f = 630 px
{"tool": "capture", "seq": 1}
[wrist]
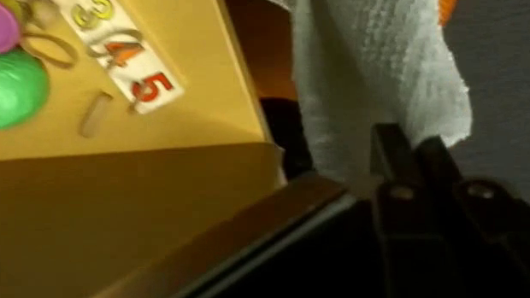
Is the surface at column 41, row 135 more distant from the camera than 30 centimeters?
yes
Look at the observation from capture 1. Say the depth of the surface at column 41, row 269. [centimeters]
53.2
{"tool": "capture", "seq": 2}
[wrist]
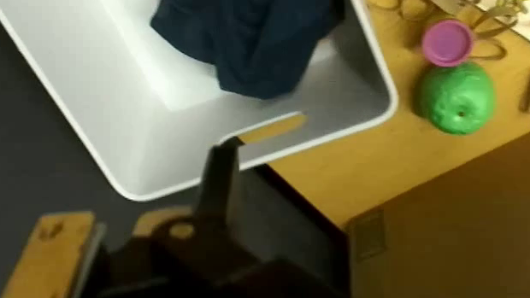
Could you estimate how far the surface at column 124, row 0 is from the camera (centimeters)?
68.7
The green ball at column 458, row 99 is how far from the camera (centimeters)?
62.8
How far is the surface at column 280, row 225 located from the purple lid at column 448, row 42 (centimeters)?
29.0
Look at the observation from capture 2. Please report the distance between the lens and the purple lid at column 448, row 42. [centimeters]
61.5
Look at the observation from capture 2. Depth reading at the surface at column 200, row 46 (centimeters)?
59.6
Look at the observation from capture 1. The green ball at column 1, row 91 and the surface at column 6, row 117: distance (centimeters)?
2.8
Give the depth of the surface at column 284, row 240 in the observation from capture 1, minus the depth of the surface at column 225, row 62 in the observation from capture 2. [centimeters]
-46.0
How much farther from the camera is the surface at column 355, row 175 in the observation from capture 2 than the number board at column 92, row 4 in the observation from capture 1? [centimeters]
19.8
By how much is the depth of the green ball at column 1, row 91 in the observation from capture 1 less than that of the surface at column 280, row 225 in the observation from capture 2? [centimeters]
17.6
